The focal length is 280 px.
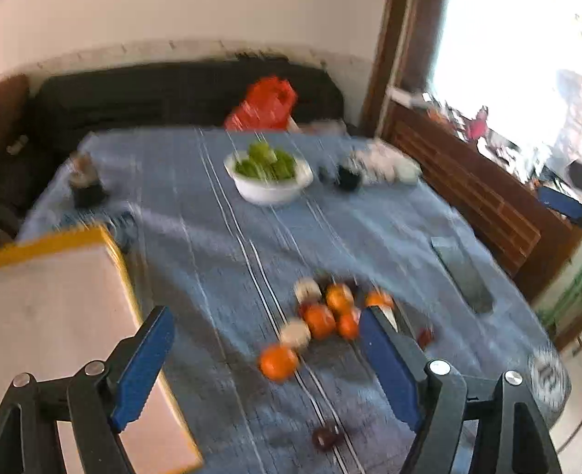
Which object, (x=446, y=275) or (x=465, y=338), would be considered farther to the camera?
(x=446, y=275)

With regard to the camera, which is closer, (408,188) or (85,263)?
(85,263)

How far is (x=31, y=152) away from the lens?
95.8 cm

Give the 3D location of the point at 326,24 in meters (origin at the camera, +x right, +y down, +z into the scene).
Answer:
(0.262, -1.370, 1.451)

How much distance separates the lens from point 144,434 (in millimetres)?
184

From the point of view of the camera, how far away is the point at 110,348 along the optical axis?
23.7cm

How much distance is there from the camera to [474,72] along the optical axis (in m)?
1.162

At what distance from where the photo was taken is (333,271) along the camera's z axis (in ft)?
1.295

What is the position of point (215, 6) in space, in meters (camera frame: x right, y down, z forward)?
(-0.405, -1.344, 1.202)

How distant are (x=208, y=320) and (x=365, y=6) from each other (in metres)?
2.083

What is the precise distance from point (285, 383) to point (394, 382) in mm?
216

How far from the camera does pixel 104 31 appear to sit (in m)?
1.042

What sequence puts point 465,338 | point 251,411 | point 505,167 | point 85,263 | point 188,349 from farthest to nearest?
point 505,167 → point 465,338 → point 85,263 → point 188,349 → point 251,411

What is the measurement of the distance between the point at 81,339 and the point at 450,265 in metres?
0.563

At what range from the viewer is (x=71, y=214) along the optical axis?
368 mm

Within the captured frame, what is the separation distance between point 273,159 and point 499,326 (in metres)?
0.490

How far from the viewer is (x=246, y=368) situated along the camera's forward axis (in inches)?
10.46

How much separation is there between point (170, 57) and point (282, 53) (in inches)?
27.40

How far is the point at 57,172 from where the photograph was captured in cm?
110.9

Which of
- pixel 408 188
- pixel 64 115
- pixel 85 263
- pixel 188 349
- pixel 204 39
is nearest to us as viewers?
pixel 188 349

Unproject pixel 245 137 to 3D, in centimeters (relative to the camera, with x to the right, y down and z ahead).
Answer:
(-11.6, -25.9, 70.1)

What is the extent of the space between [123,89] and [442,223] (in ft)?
5.148

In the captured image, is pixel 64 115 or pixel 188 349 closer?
pixel 188 349
